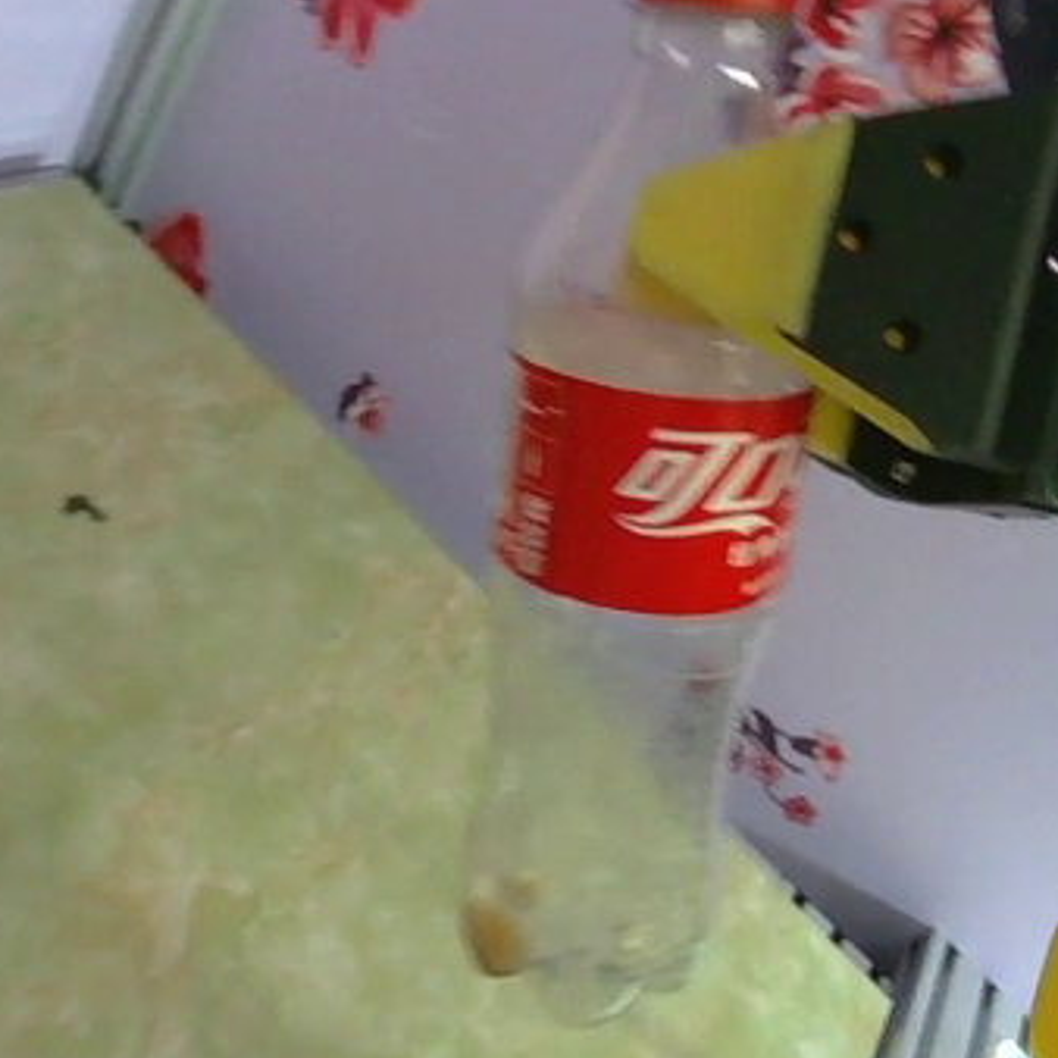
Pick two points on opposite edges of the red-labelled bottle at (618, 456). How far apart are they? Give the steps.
True size ~ 5.7 cm
Opposite edges: (510, 447), (800, 473)
Size in the image = sqrt((800 - 510)**2 + (473 - 447)**2) = 291 px
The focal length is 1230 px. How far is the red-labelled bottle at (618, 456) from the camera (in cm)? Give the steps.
Depth = focal length * true size / size in the image = 1230 * 5.7 / 291 = 24.1 cm
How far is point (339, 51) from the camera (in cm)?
75.0
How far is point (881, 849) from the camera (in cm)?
74.3
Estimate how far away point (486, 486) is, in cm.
80.2
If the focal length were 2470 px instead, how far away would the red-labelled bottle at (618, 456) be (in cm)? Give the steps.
Depth = focal length * true size / size in the image = 2470 * 5.7 / 291 = 48.4 cm
